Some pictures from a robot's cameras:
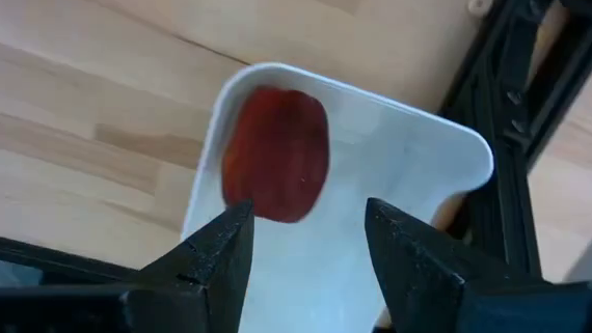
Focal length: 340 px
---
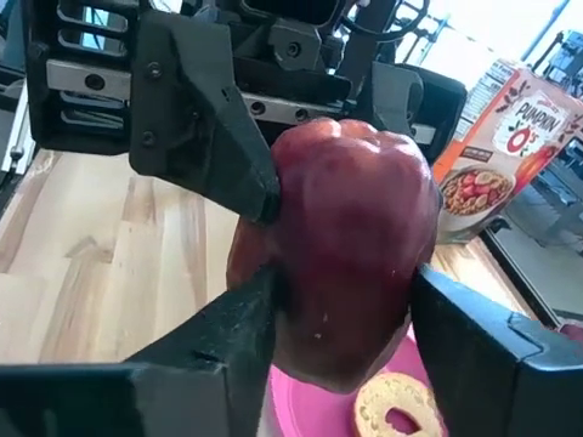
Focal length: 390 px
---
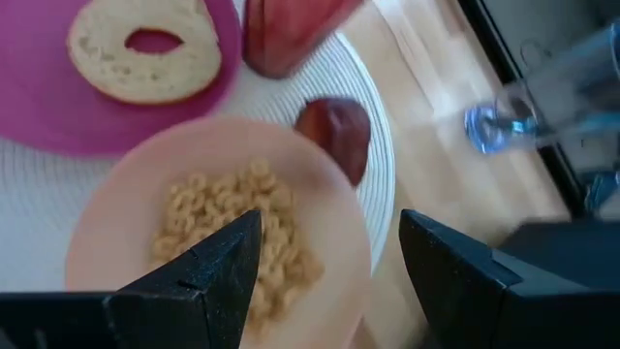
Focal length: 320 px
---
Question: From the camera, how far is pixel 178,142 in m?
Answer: 0.196 m

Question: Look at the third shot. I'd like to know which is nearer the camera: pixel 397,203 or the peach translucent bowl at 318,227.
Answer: The peach translucent bowl at 318,227

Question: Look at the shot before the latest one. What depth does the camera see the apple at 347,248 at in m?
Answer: 0.096 m

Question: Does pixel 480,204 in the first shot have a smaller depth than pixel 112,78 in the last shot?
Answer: Yes

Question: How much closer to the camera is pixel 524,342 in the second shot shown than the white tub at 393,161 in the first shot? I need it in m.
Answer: 0.185 m

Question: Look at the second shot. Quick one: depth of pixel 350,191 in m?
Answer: 0.094 m

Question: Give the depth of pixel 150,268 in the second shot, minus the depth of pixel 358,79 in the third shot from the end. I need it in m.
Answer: 0.170 m

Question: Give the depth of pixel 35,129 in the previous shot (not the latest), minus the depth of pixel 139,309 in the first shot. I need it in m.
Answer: 0.117 m

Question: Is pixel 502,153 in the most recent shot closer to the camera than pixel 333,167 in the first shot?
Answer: No

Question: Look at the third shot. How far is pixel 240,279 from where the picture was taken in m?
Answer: 0.081 m

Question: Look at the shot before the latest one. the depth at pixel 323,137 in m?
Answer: 0.101 m

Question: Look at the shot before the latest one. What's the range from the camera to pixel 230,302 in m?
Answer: 0.080 m

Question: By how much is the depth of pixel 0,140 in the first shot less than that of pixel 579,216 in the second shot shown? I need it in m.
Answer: 2.944 m

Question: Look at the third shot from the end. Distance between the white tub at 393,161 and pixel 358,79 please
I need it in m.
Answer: 0.064 m

